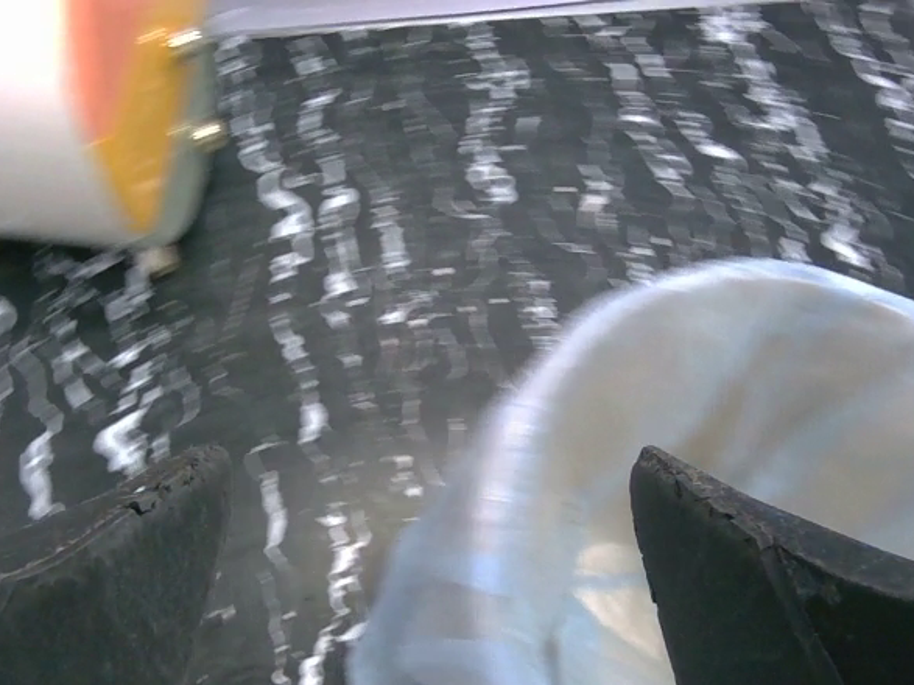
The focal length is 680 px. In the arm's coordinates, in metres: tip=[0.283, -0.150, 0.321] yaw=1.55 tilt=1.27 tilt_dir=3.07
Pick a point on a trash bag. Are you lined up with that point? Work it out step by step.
Trash bag: at (755, 365)
Going straight down, the gripper lands at: (363, 585)
Gap right in the image ≈ 0.158 m
Gap up in the image ≈ 0.077 m
Image right, in the arm's axes = (cos(yaw), sin(yaw)) = (cos(1.55), sin(1.55)) = (0.021, 1.000)
Image up, in the arm's axes = (-sin(yaw), cos(yaw)) = (-1.000, 0.021)
Move = gap right × image right + gap up × image up = 0.158 × (0.021, 1.000) + 0.077 × (-1.000, 0.021) = (-0.074, 0.160) m
Target = tip + move = (0.283, -0.150) + (-0.074, 0.160) = (0.209, 0.010) m
Length of the move = √((-0.074)² + 0.160²) = 0.176 m
Lined up (within 0.02 m)? 0.176 ≥ 0.02, so no
